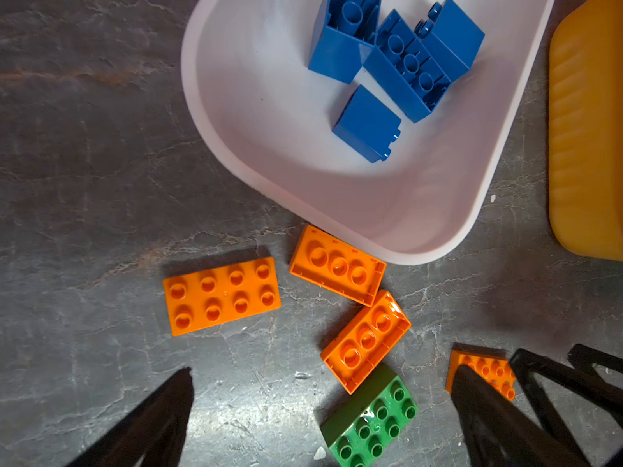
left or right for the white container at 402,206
right
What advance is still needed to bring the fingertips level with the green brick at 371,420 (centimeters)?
about 4.4 cm
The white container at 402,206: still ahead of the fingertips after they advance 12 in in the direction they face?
no
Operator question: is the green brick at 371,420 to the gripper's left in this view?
no
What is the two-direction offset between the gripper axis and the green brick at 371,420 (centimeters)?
right: 3.4 cm, down: 9.9 cm
